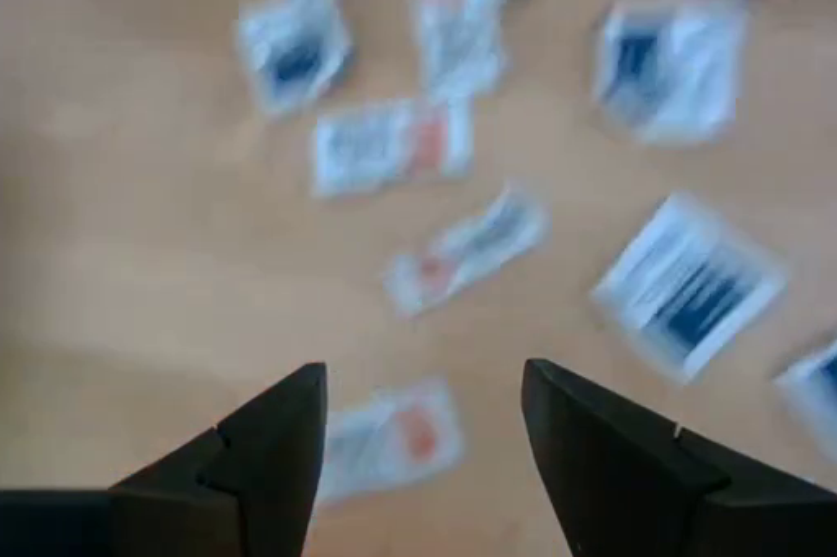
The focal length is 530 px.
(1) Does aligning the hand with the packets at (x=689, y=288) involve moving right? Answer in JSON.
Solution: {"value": true}
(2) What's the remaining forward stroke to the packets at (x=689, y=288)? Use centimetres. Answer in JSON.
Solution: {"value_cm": 9}
